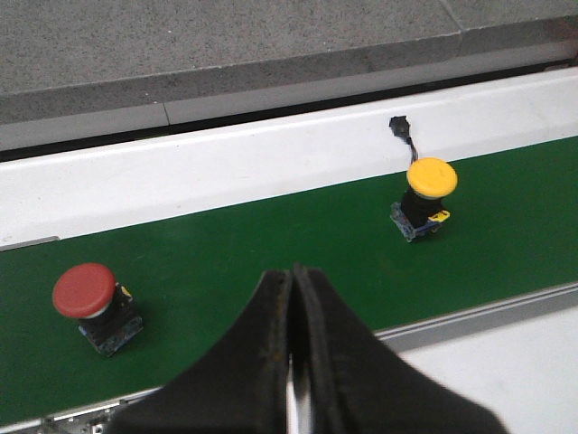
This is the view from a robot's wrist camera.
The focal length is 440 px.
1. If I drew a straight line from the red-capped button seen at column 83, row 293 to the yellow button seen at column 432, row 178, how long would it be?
It's about 10.3 inches.
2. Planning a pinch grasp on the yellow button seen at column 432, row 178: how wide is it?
Close to 1.5 inches.
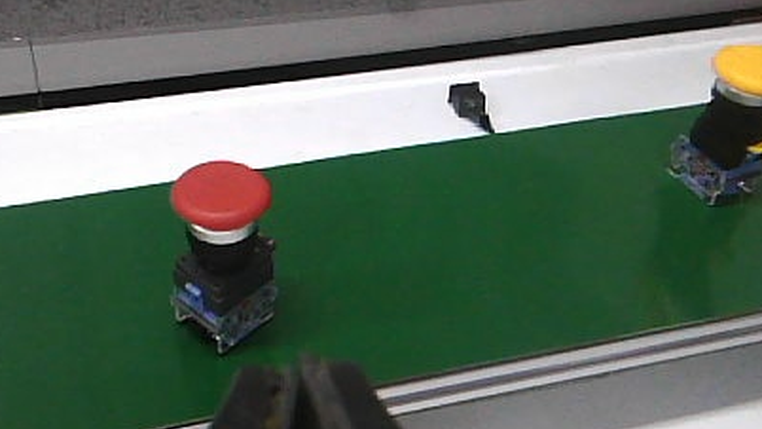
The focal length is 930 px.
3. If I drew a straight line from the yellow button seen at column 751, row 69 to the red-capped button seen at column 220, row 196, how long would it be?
It's about 9.7 inches.
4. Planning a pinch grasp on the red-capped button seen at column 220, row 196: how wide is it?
Close to 1.4 inches.
